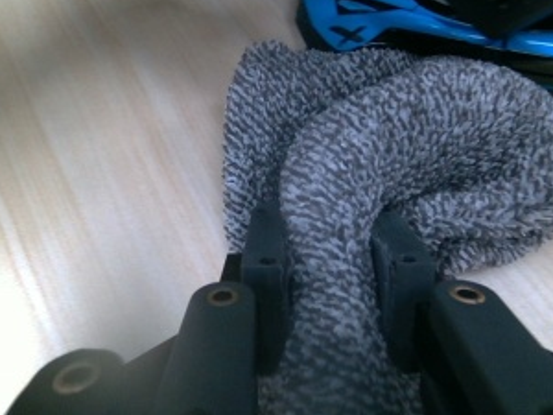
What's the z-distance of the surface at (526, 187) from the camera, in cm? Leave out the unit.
8.1
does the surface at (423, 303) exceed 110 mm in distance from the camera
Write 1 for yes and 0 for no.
0
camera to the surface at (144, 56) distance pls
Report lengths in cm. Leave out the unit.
15.5
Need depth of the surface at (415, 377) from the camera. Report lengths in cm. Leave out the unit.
7.1
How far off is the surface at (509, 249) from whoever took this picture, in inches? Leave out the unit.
3.8
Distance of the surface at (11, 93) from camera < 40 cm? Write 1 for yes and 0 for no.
1
